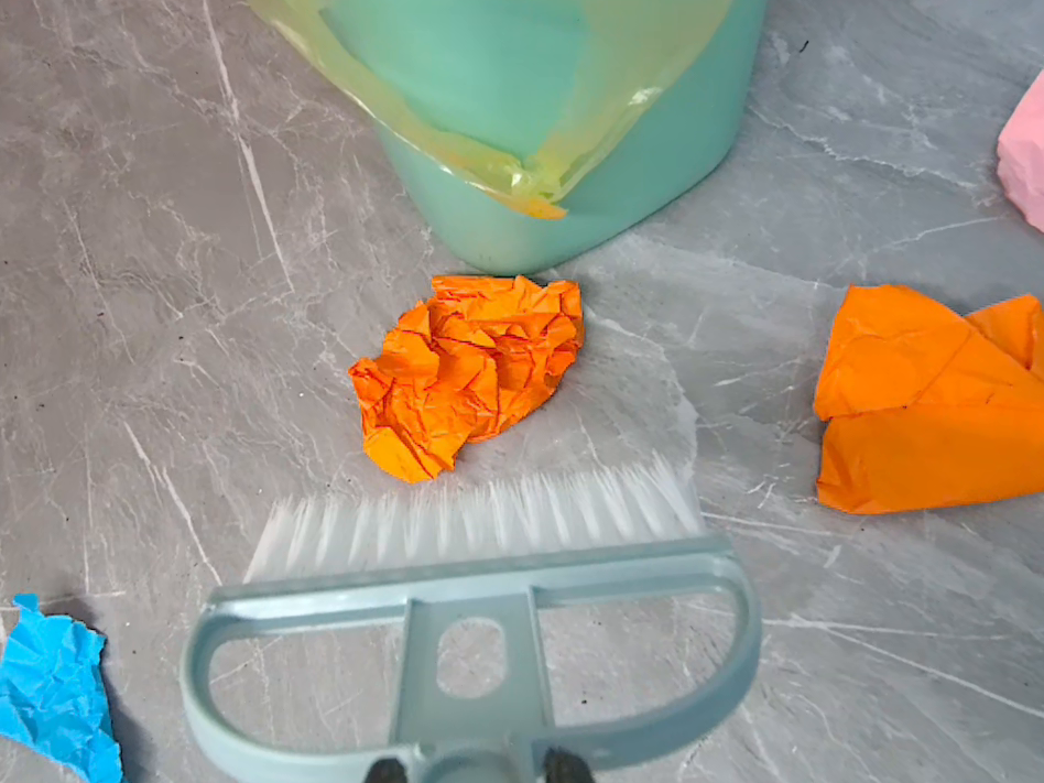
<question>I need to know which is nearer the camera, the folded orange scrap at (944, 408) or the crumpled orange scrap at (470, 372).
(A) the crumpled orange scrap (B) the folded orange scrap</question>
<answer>(B) the folded orange scrap</answer>
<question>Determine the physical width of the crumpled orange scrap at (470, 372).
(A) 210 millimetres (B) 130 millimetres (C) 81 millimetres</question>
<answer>(C) 81 millimetres</answer>
